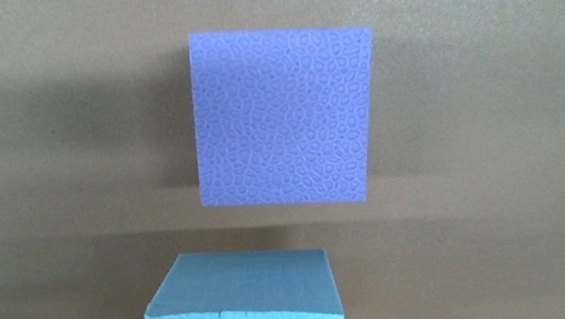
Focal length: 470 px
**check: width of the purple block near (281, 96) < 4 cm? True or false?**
false

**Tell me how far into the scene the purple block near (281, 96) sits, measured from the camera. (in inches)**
6.1 in

